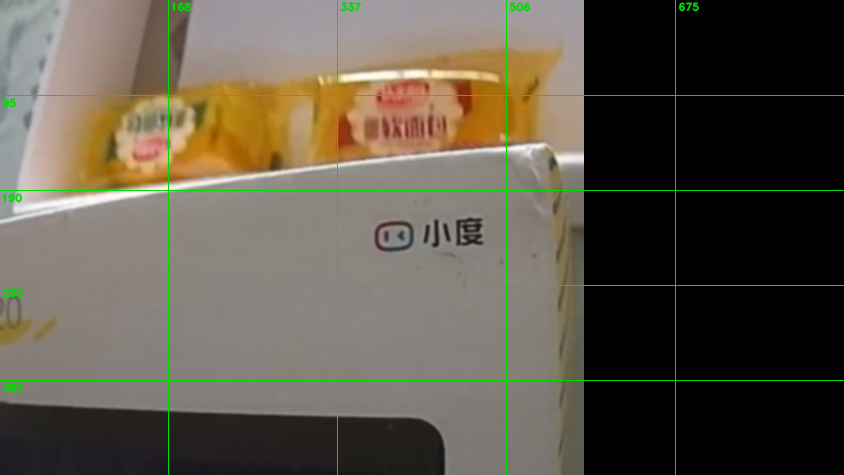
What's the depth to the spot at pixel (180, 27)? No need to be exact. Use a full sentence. Judging by eye, the spot at pixel (180, 27) is 36 centimetres from the camera.
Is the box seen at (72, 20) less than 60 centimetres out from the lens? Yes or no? Yes
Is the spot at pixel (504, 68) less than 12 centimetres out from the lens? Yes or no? No
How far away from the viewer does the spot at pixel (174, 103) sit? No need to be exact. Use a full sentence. The range from the camera to the spot at pixel (174, 103) is 29 centimetres.
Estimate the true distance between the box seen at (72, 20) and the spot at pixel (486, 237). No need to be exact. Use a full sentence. In the real scene, the box seen at (72, 20) and the spot at pixel (486, 237) are separated by 28 centimetres, point to point.
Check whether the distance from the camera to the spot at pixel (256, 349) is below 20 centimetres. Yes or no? Yes
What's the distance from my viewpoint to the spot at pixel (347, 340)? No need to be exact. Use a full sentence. The camera is separated from the spot at pixel (347, 340) by 11 centimetres.
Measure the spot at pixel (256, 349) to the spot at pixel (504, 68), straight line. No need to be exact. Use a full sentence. The spot at pixel (256, 349) and the spot at pixel (504, 68) sit about 20 centimetres from each other.
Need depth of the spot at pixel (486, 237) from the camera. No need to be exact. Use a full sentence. In camera coordinates, the spot at pixel (486, 237) has a depth of 10 centimetres.
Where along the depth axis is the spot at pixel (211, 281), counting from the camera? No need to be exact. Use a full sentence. The distance between the lens and the spot at pixel (211, 281) is 12 centimetres.
